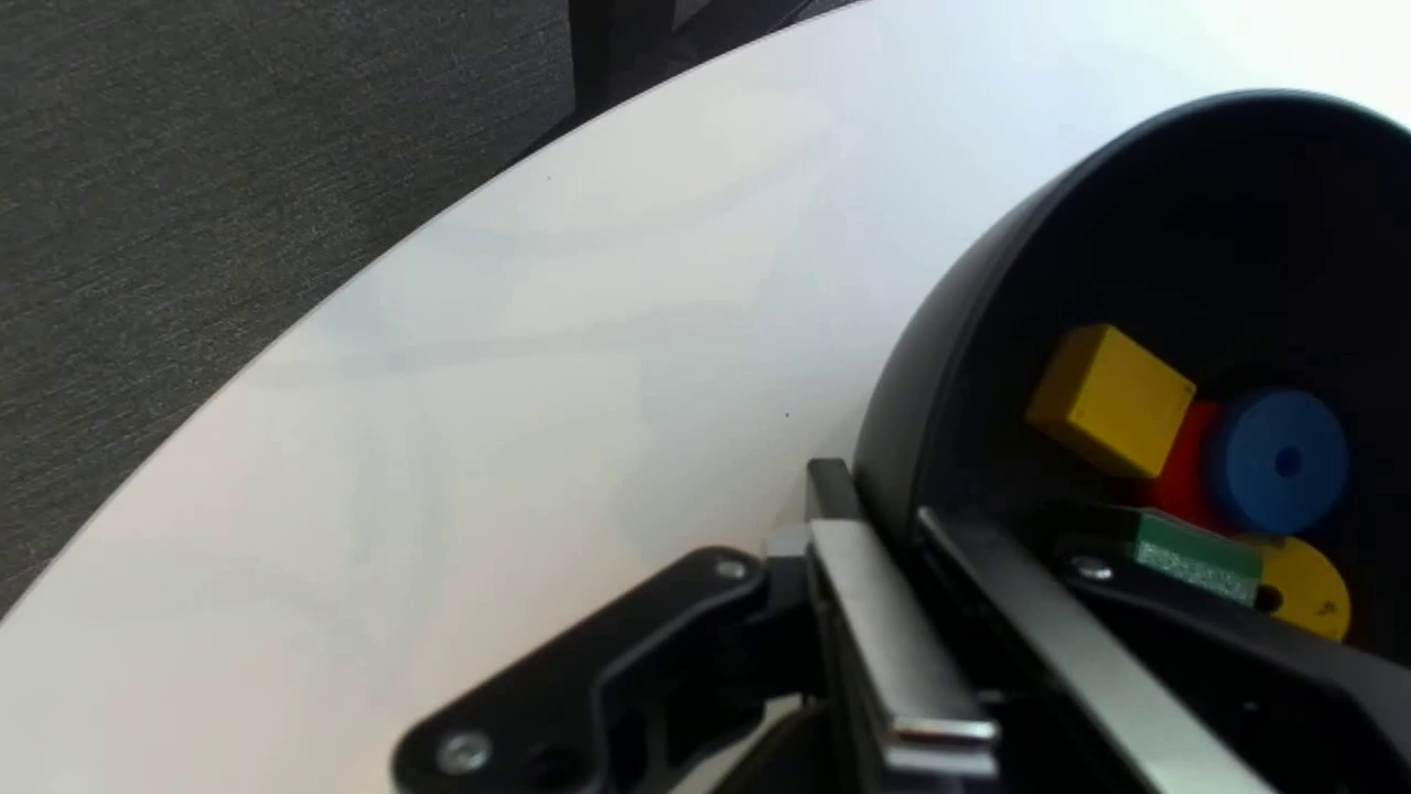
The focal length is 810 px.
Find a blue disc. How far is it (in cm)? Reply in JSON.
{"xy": [1275, 444], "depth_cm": 18.9}
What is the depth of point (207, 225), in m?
0.915
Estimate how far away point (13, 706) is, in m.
0.193
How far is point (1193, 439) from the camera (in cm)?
19.5
